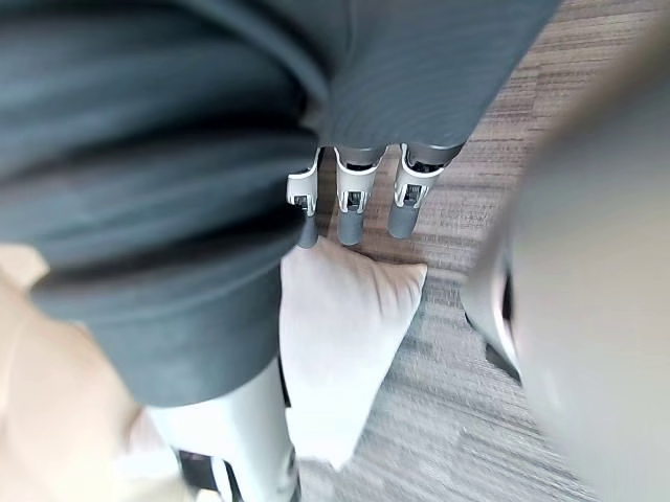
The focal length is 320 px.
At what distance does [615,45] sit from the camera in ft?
1.563

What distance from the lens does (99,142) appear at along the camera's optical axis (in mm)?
39

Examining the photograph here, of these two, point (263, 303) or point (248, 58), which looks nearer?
point (248, 58)

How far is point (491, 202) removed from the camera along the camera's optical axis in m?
0.540

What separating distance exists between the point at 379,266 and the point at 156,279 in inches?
22.16

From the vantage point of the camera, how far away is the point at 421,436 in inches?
21.69

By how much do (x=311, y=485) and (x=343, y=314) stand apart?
15.24 inches

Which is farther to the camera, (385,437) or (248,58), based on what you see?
(385,437)

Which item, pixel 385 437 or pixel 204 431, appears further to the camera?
pixel 385 437

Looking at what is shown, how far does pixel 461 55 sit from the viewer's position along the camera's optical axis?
0.059 meters

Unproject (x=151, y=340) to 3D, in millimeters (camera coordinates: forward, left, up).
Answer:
(54, 30, -13)

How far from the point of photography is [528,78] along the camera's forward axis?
1.752 ft

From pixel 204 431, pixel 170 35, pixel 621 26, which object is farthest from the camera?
pixel 621 26

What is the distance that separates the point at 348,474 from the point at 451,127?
26.85 inches

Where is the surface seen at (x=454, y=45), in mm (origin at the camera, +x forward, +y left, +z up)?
(57, -23, 40)

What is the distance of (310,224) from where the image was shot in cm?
15.3

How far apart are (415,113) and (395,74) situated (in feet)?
0.046

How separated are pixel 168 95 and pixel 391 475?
0.676 meters

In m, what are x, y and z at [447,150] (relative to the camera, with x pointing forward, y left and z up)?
(0.118, -0.045, 0.043)

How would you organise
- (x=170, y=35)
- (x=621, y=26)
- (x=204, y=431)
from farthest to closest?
(x=621, y=26)
(x=204, y=431)
(x=170, y=35)

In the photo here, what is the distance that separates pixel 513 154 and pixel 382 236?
259 millimetres

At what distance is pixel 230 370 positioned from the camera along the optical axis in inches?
2.38

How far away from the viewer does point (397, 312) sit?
0.547 metres
